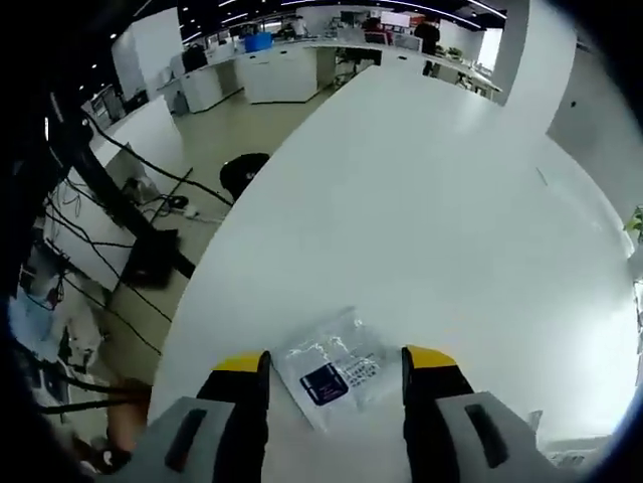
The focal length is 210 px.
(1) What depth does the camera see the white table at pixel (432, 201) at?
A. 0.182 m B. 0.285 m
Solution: A.
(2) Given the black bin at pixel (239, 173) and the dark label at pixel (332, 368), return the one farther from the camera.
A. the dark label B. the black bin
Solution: B.
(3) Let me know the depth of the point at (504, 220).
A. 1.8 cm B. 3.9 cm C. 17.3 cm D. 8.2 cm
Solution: C.
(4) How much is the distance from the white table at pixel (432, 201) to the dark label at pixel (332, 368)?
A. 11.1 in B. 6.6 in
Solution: B.
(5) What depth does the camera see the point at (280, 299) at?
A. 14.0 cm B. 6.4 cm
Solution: A.
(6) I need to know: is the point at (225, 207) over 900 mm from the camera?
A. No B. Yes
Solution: B.
